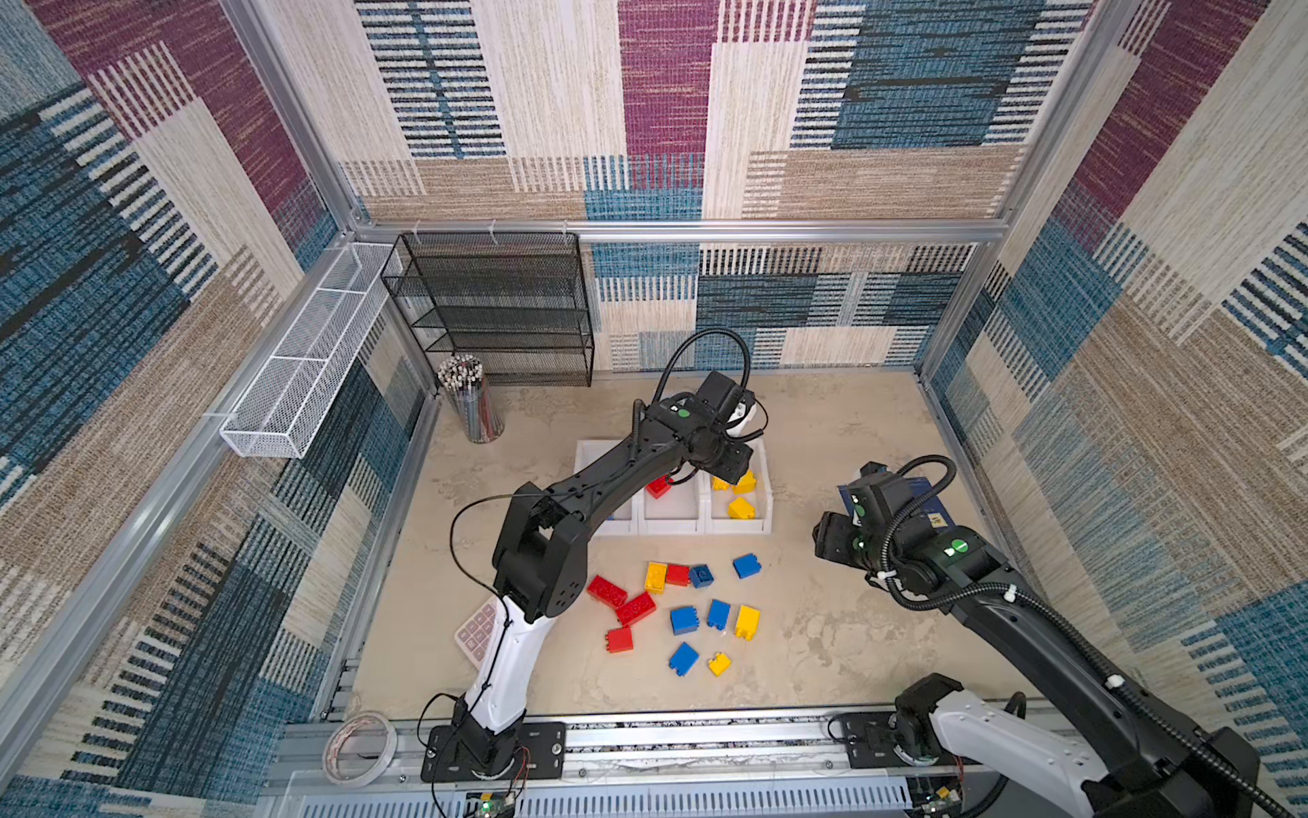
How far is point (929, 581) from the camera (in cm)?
52.7
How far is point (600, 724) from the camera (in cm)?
78.6
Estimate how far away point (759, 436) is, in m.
0.76
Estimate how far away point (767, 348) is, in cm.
122.2
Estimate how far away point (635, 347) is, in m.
1.21
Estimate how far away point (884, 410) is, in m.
1.15
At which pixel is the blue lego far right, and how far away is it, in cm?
(746, 566), 91.8 cm
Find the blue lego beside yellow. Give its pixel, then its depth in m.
(719, 611), 0.872 m
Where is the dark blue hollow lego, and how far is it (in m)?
(702, 575), 0.889 m
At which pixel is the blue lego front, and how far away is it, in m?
(683, 660), 0.824 m
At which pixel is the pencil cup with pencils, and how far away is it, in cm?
(464, 380), 97.7 cm
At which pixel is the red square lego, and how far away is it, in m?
(676, 574), 0.912 m
